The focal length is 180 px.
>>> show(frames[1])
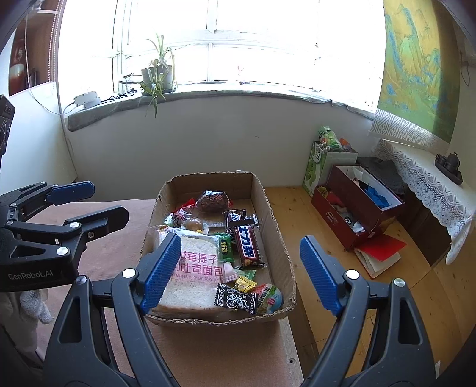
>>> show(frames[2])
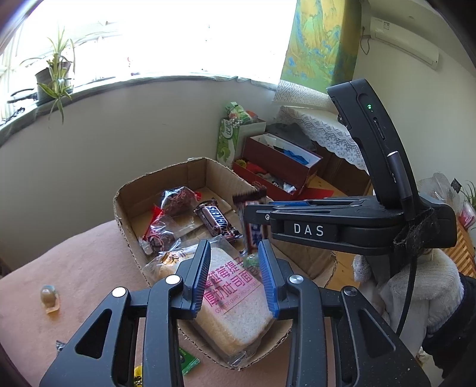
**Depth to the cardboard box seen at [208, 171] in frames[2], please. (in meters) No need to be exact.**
0.31 metres

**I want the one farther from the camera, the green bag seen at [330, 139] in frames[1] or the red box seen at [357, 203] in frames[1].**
the green bag

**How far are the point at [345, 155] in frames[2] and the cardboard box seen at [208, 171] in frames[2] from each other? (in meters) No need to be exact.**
0.83 metres

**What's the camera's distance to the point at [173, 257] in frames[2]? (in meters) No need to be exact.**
0.15 metres

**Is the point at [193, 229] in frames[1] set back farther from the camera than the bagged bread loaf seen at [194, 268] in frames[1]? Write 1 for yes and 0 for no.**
1

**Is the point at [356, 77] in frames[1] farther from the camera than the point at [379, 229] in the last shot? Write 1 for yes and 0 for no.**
1

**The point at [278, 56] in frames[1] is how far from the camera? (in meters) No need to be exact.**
1.15 metres

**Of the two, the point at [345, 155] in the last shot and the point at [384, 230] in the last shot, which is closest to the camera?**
the point at [384, 230] in the last shot

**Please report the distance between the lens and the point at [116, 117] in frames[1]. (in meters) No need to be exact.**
0.58 metres

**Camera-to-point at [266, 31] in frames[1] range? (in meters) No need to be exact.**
1.01 metres

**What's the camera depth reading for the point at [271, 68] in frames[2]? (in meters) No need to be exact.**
1.69 metres

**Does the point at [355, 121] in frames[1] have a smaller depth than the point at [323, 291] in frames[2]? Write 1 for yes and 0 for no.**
0

